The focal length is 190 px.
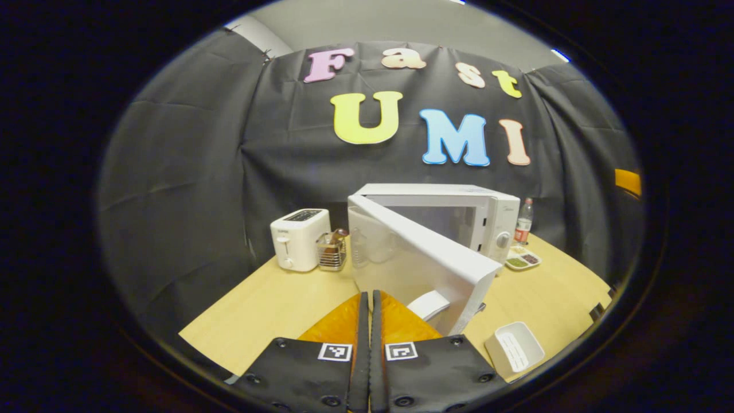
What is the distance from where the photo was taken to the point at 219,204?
63.1 cm

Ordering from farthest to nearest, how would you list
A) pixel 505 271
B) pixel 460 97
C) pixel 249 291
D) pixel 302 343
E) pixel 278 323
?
pixel 460 97
pixel 505 271
pixel 249 291
pixel 278 323
pixel 302 343

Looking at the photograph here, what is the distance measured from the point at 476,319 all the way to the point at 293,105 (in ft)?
3.886

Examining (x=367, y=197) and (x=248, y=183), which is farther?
(x=248, y=183)

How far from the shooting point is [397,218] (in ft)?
0.772

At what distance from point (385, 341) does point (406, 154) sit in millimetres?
821

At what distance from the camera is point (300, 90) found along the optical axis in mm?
742

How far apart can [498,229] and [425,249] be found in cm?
37.6

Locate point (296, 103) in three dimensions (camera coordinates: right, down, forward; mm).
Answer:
(-367, -629, 751)

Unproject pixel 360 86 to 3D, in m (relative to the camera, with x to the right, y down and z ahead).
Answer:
(-0.036, -0.720, 0.739)

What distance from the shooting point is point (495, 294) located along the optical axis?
35.0 cm

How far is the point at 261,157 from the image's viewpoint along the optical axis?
779mm

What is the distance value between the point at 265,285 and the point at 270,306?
10.6 cm

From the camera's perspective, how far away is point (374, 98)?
0.747m

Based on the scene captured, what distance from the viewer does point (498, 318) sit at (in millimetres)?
262

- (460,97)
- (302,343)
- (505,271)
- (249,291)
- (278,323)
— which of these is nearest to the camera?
(302,343)

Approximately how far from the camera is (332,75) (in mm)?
735

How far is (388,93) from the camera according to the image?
72.7 cm

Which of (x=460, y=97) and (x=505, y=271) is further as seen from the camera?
(x=460, y=97)

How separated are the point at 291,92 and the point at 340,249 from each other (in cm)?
95.3

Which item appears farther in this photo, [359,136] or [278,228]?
[359,136]

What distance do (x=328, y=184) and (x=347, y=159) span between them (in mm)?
154

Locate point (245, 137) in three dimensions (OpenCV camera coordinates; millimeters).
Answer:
(-662, -447, 758)
